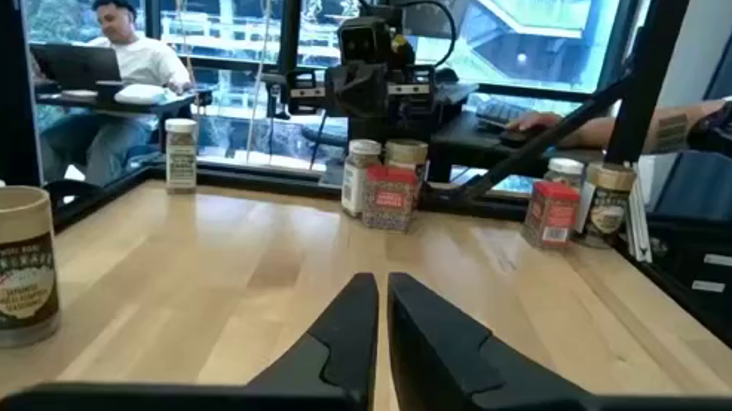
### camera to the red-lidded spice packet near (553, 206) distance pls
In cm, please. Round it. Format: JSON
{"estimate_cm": 62}

